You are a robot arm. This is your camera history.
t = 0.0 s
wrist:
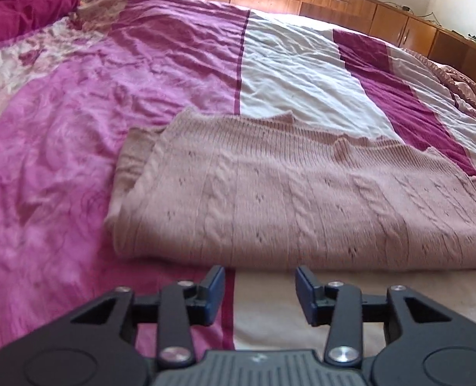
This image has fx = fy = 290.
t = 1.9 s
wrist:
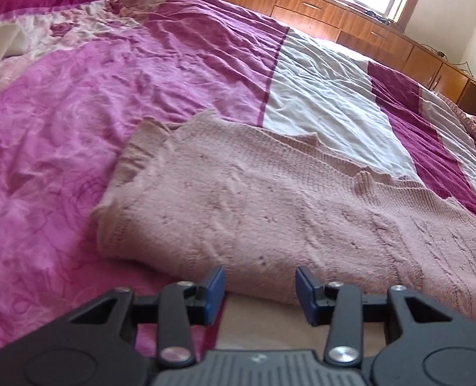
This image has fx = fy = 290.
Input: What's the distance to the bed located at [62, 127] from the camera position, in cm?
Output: 29
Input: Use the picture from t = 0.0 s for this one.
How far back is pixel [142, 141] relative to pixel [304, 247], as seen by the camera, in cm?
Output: 9
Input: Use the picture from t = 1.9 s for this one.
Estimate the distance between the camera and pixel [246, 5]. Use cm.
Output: 182
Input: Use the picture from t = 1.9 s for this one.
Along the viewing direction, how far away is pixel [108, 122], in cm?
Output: 32
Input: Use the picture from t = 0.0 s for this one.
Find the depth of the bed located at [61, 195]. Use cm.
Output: 26
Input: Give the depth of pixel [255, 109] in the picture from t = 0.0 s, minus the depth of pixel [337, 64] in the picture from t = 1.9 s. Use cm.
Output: -30
